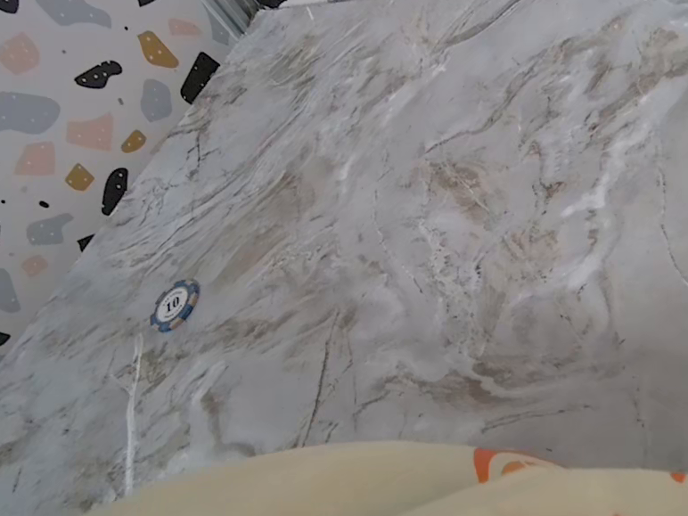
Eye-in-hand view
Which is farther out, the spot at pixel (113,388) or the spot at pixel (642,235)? The spot at pixel (113,388)
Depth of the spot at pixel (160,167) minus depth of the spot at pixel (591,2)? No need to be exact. About 23 centimeters
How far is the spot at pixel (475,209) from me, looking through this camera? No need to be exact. About 36 centimeters
